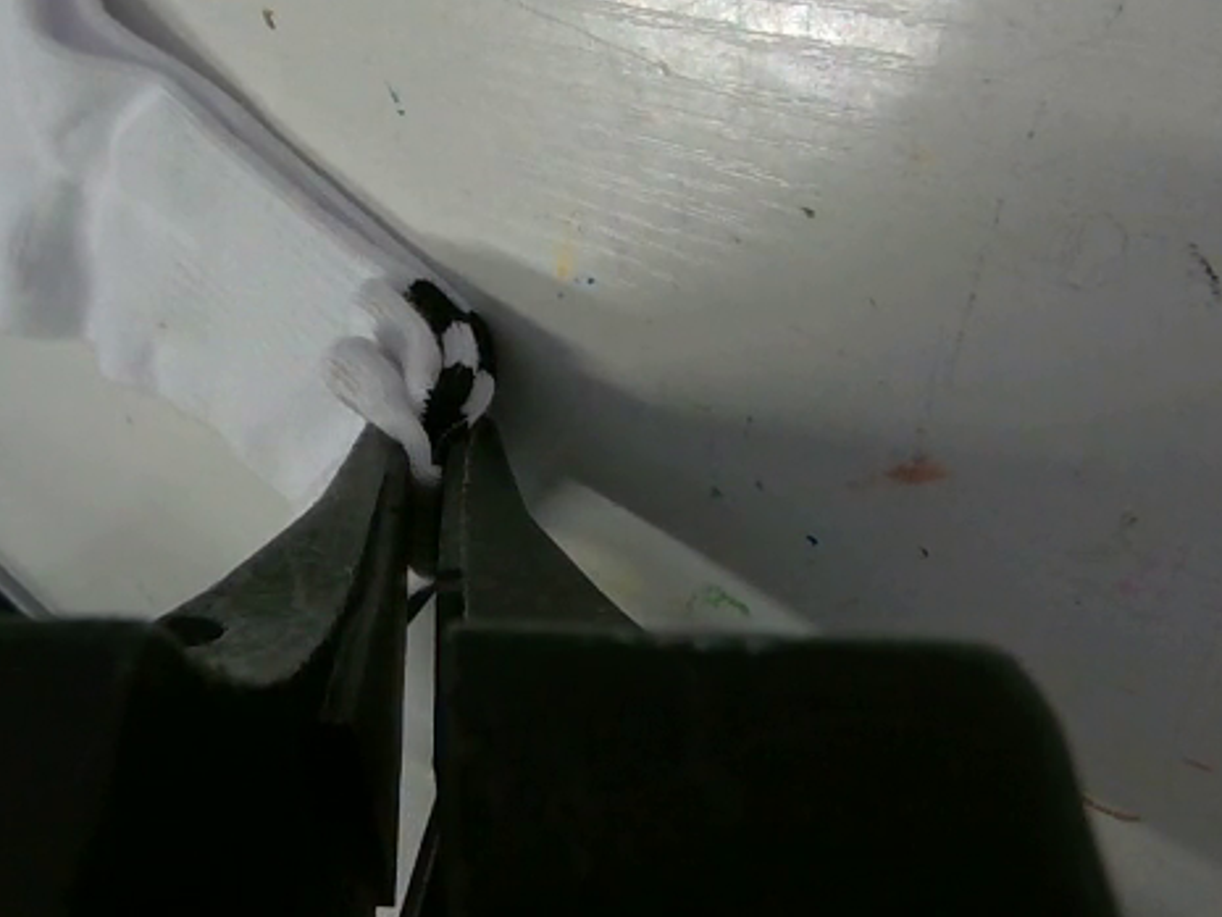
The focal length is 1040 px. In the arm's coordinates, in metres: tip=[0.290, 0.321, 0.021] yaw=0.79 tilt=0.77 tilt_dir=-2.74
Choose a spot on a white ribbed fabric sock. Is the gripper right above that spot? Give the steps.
White ribbed fabric sock: at (140, 214)
Going straight down, the gripper lands at: (482, 407)
Gap right in the picture ≈ -0.074 m
Gap up in the picture ≈ 0.010 m
Picture right, in the arm's axes = (cos(yaw), sin(yaw)) = (cos(0.79), sin(0.79)) = (0.704, 0.710)
Picture up, in the arm's axes = (-sin(yaw), cos(yaw)) = (-0.710, 0.704)
Move = gap right * picture right + gap up * picture up = -0.074 * (0.704, 0.710) + 0.010 * (-0.710, 0.704) = (-0.059, -0.045) m
New position = tip + move = (0.290, 0.321) + (-0.059, -0.045) = (0.231, 0.276) m
Length of the move = sqrt((-0.059)^2 + (-0.045)^2) = 0.074 m
Lined up (within 0.02 m)? 0.074 >= 0.02, so no
